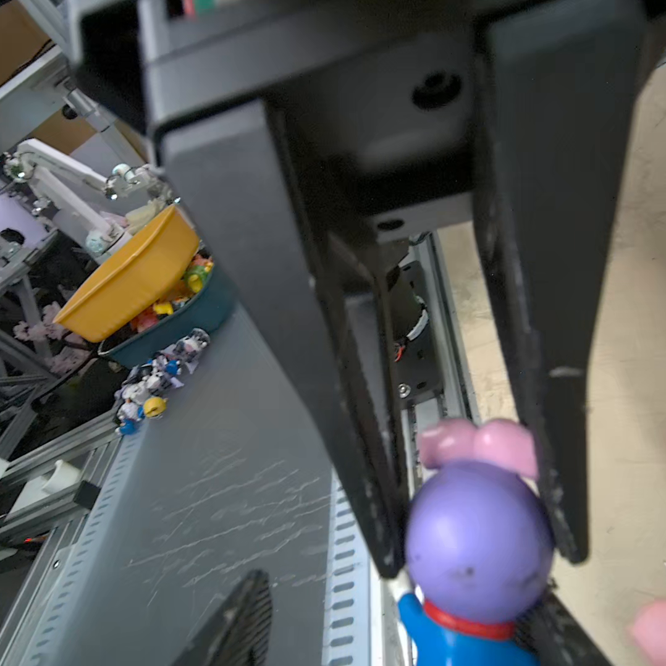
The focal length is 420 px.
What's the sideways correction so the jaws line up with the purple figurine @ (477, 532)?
Best guess: 0.6 in to the right.

